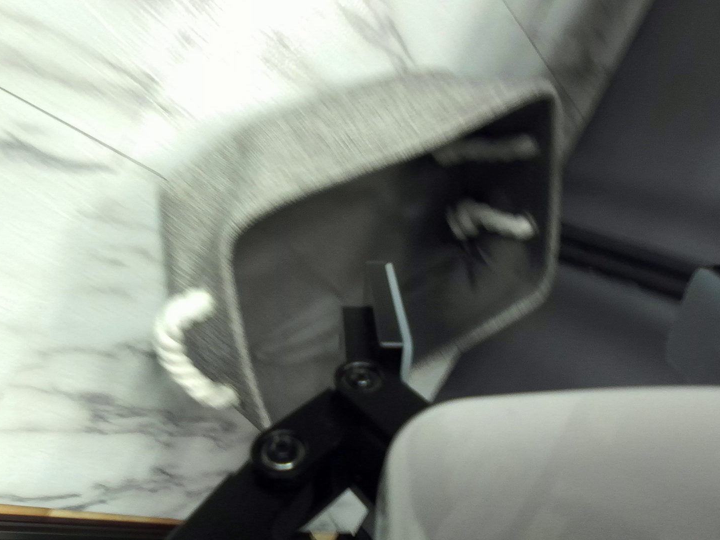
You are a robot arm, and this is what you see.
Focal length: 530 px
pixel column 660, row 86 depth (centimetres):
66.6
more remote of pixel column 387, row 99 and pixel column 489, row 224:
pixel column 489, row 224
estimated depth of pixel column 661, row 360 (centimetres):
57.7
